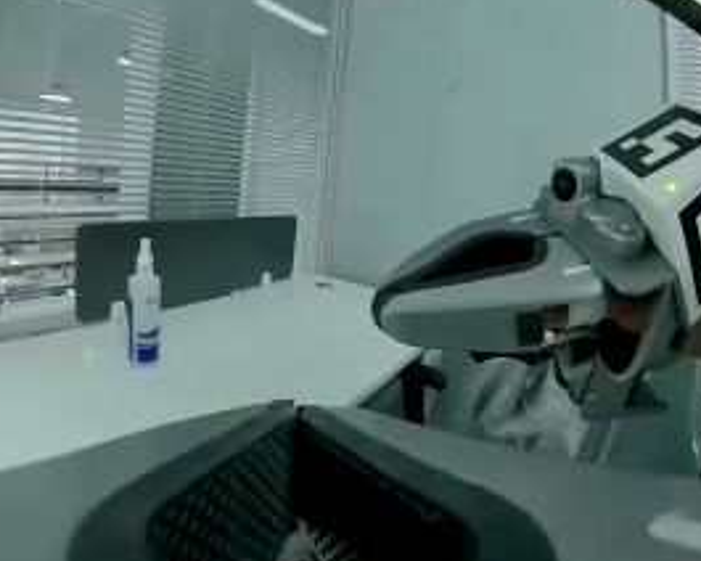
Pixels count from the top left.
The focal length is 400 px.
In camera coordinates, the surface at (x=189, y=355) has a depth of 82.7 cm.
Of the surface at (x=78, y=408) and the surface at (x=509, y=181), the one sitting further away is the surface at (x=509, y=181).
In this photo, of the surface at (x=11, y=14) and the surface at (x=300, y=183), the more distant one is the surface at (x=300, y=183).
Measured in 3D, the distance from the surface at (x=331, y=115) to the surface at (x=189, y=355) is 108.3 cm.
